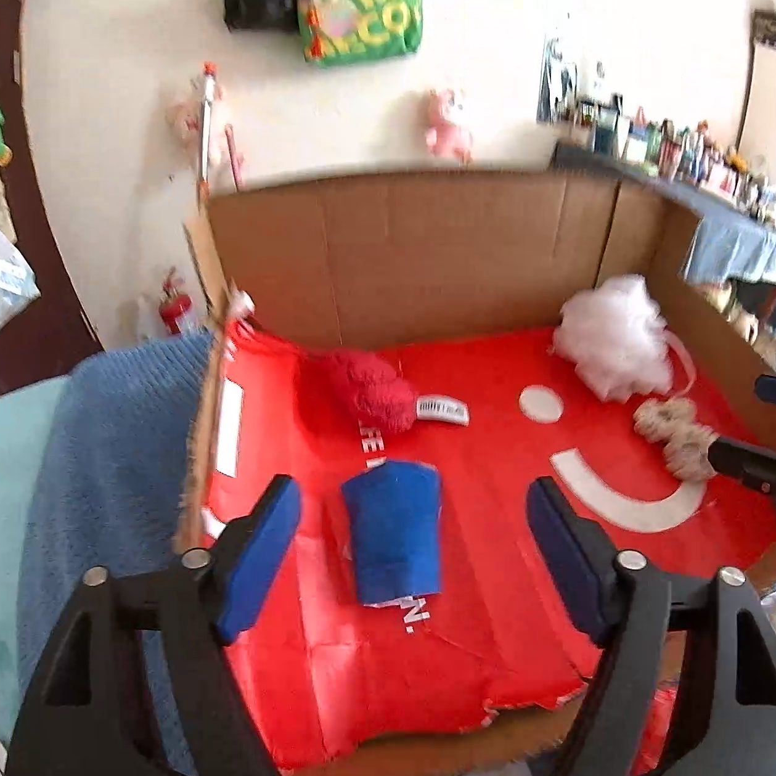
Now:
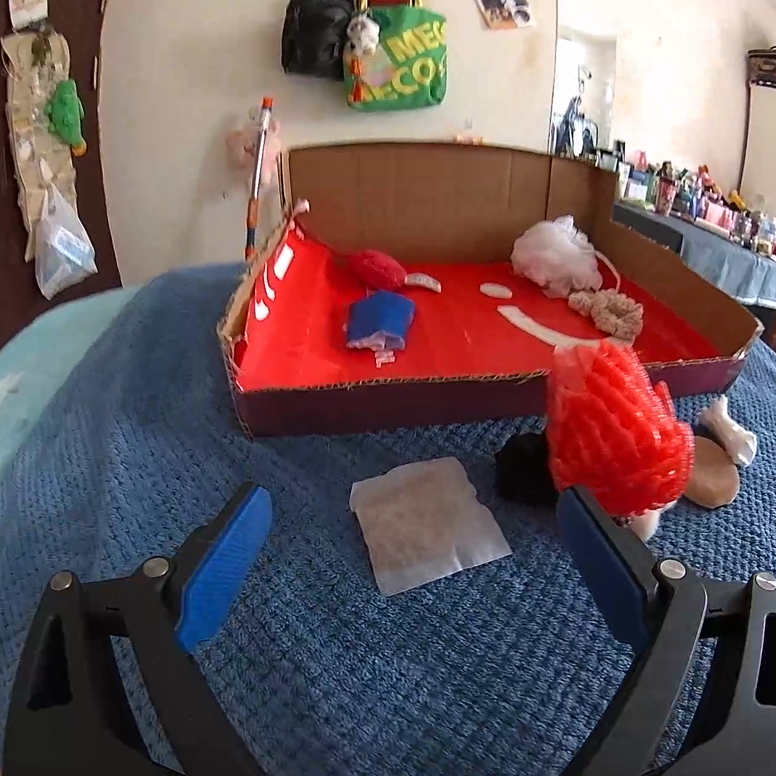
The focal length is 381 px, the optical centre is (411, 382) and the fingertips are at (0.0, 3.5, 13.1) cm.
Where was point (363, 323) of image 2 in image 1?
[377, 551]
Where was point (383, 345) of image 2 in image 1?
[411, 599]
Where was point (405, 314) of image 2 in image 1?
[432, 510]
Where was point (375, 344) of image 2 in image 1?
[400, 601]
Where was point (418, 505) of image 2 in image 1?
out of view
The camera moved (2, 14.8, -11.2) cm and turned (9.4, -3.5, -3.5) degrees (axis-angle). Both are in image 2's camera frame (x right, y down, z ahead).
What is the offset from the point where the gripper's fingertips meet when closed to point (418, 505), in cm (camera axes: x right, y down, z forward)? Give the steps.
In image 1: out of view, so can't triangulate
Depth ≈ 16.0 cm
Right of the camera ≈ 0.3 cm
Down from the camera ≈ 5.4 cm
Offset = (right, down, depth) − fingertips = (0.3, 5.4, 16.0) − (0.0, 3.5, 13.1) = (0.3, 1.9, 2.9) cm
Would closing now pinch that exact spot? no
